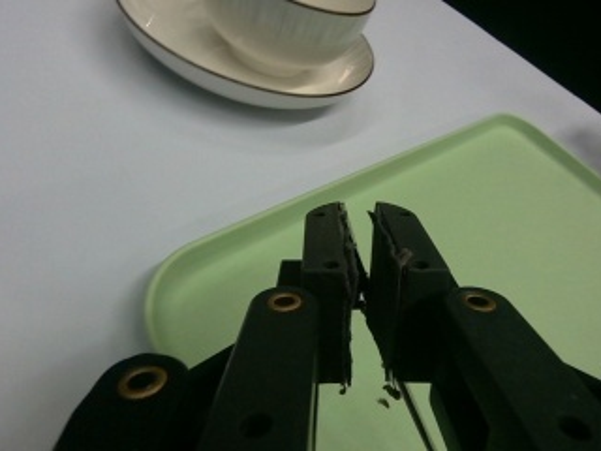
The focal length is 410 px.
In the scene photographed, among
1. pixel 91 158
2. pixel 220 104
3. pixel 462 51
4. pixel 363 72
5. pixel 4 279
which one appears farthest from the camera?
pixel 462 51

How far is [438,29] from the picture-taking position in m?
0.50

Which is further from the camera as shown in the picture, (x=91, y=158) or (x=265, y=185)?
(x=265, y=185)

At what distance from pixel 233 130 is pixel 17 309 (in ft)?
0.48

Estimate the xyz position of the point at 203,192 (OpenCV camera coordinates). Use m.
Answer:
(-0.050, -0.017, 0.214)

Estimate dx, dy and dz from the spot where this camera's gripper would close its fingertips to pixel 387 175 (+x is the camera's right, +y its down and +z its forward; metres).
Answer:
(0.042, -0.040, 0.150)

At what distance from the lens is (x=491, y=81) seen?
447 mm

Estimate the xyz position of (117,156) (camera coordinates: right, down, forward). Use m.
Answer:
(-0.093, -0.035, 0.211)

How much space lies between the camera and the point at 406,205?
0.834 feet

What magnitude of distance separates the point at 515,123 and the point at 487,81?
9.7cm

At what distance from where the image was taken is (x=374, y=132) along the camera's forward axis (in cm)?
30.3

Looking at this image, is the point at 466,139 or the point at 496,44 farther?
the point at 496,44

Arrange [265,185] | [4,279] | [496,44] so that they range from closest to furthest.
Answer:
[4,279] < [265,185] < [496,44]

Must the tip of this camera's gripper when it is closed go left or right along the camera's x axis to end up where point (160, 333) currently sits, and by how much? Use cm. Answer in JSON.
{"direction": "left", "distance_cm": 6.7}

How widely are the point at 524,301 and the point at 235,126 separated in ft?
0.67

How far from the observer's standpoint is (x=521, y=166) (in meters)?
0.34

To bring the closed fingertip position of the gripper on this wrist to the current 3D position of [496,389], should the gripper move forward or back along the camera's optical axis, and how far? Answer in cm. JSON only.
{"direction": "back", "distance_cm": 6.0}

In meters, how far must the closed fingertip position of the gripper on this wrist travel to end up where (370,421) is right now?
0.09

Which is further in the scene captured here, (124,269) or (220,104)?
(220,104)

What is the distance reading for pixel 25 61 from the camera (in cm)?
23.5

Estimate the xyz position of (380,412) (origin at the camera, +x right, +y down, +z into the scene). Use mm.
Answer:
(33, 76, 165)

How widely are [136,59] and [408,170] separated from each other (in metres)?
0.19

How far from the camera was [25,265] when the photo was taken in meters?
0.16

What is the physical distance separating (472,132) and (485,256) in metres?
0.13

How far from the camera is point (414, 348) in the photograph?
8.1 cm

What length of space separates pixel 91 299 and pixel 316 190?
0.12 meters

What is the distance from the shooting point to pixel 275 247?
20.1 centimetres
